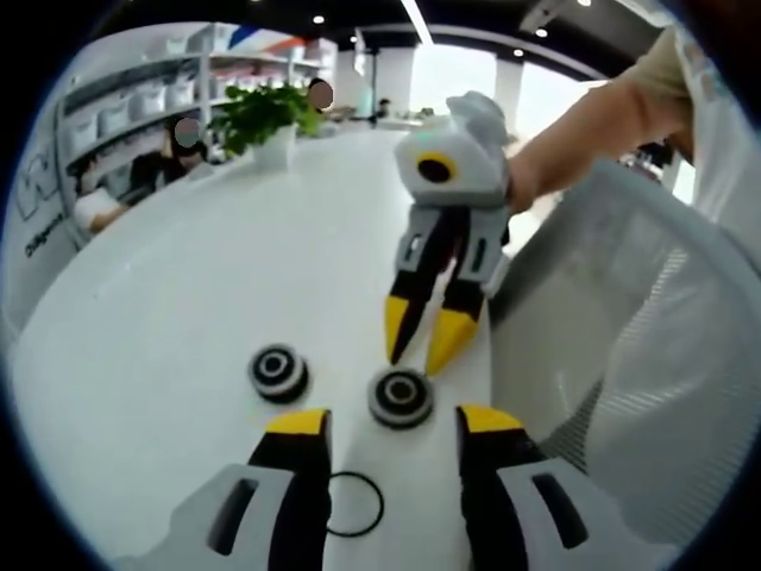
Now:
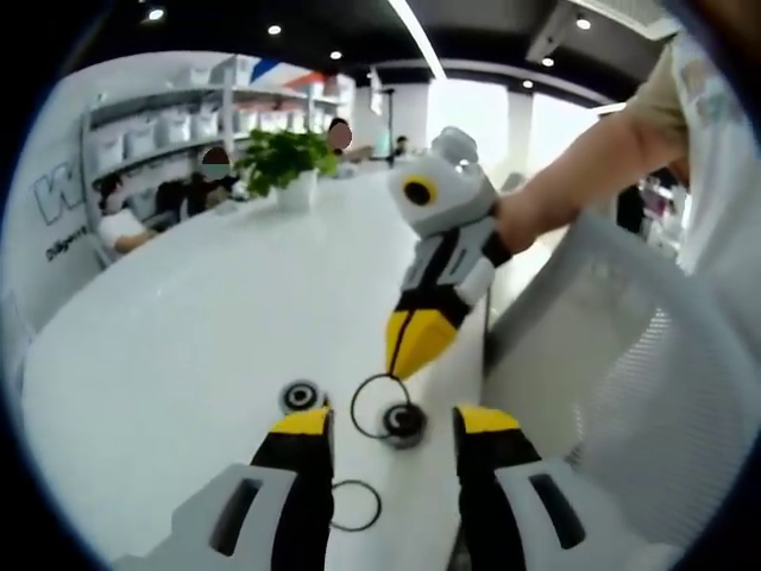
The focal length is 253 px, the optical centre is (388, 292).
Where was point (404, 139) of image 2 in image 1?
[387, 102]
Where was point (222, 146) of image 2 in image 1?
[199, 114]
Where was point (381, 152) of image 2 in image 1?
[363, 113]
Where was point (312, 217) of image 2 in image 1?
[291, 175]
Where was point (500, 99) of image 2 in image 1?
[488, 66]
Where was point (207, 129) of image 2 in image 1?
[183, 98]
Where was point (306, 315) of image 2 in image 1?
[282, 275]
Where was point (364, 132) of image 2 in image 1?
[346, 94]
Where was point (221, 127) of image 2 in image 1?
[197, 95]
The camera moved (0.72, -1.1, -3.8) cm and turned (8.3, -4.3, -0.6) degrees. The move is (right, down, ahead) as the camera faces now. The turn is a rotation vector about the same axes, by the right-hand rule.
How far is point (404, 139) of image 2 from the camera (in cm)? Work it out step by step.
Same point in image 1: (387, 102)
Lens distortion: too large to triangulate
Depth ≈ 403.2 cm
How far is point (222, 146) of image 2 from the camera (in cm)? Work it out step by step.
Same point in image 1: (199, 114)
Lens distortion: too large to triangulate
Depth ≈ 166.1 cm
